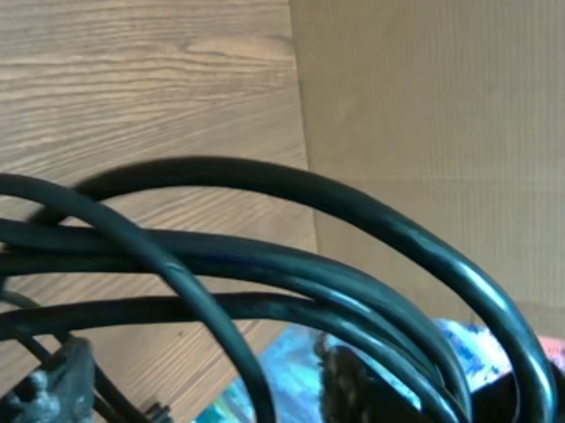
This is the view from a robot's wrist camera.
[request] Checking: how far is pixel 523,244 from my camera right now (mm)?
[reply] 704 millimeters.
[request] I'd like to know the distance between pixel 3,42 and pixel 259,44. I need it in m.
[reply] 0.377 meters.
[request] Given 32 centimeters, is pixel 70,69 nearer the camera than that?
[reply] Nope.
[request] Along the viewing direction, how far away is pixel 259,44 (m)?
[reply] 0.678 meters.
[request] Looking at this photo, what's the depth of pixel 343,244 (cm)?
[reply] 83.3 centimeters.
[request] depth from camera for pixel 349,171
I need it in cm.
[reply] 78.7 centimeters.
